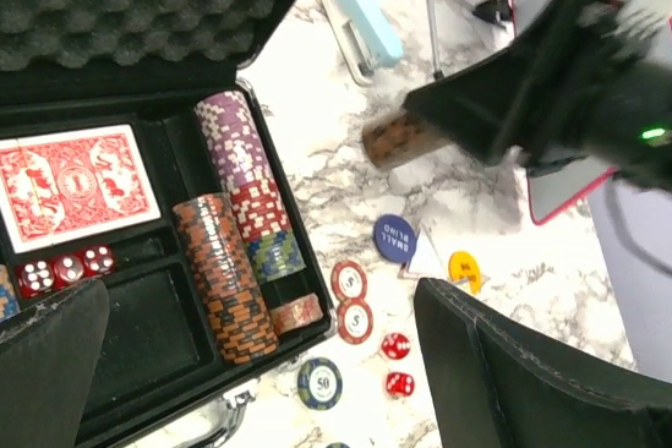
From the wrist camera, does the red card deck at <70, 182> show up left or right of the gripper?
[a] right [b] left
b
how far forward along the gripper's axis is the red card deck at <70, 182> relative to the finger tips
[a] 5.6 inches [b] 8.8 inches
a
